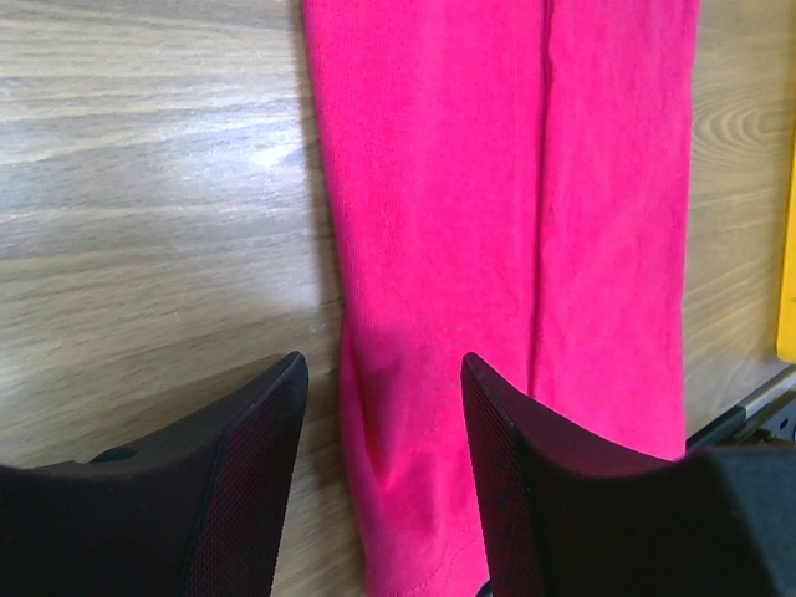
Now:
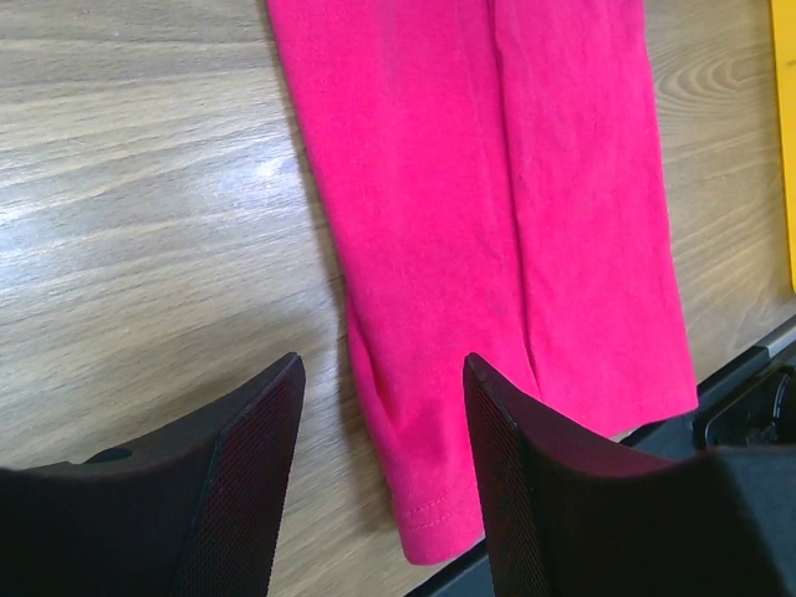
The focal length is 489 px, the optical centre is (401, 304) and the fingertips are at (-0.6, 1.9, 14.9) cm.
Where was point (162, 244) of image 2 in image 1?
[120, 237]
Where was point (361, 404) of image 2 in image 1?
[343, 452]
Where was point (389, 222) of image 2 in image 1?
[406, 244]
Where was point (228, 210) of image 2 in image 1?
[212, 203]
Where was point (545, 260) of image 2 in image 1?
[562, 305]
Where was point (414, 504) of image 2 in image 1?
[396, 587]
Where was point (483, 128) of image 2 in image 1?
[520, 149]
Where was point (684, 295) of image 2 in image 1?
[685, 351]
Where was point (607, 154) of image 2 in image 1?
[638, 195]
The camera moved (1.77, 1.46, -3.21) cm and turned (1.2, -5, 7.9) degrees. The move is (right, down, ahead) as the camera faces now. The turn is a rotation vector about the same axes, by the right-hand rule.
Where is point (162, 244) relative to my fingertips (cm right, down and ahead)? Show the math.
Match in image 1: (120, 237)
Lens distortion: small
Corrected for the turn = (120, 237) rotated by (-1.2, 5, -7.9) degrees = (169, 285)
Disparity in y = 285 − 244 = 41 px
Pixels from centre = 285 − 304 = -19 px
Depth = (focal length × move down − pixels from centre × move ahead) ÷ disparity = (489 × 1.46 − (-19) × (-3.21)) ÷ 41 = (713.94 − 60.99) ÷ 41 = 652.95 ÷ 41 = 15.9 cm
Right of the camera = (x − centre x) × depth ÷ focal length = (162 − 401) × 15.9 ÷ 489 = -7.8 cm
Down from the camera = (y − centre y) × depth ÷ focal length = (244 − 304) × 15.9 ÷ 489 = -2.0 cm
From the fingertips = (right, down, depth) − fingertips = (-7.8, -2.0, 15.9) − (-0.6, 1.9, 14.9) = (-7.2, -3.9, 1.0) cm
If I closed now, would that point be between the fingertips? no
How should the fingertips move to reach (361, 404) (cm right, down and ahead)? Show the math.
Match in image 1: (343, 452)
Lens distortion: small
Corrected for the turn = (343, 452) rotated by (-1.2, 5, -7.9) degrees = (407, 466)
Disparity in y = 466 − 404 = 62 px
Pixels from centre = 466 − 304 = 162 px
Depth = (focal length × move down − pixels from centre × move ahead) ÷ disparity = (489 × 1.46 − 162 × (-3.21)) ÷ 62 = (713.94 − (-520.02)) ÷ 62 = 1233.96 ÷ 62 = 19.9 cm
Right of the camera = (x − centre x) × depth ÷ focal length = (361 − 401) × 19.9 ÷ 489 = -1.6 cm
Down from the camera = (y − centre y) × depth ÷ focal length = (404 − 304) × 19.9 ÷ 489 = 4.1 cm
From the fingertips = (right, down, depth) − fingertips = (-1.6, 4.1, 19.9) − (-0.6, 1.9, 14.9) = (-1.0, 2.2, 5.0) cm
If I closed now, would that point be between the fingertips? no
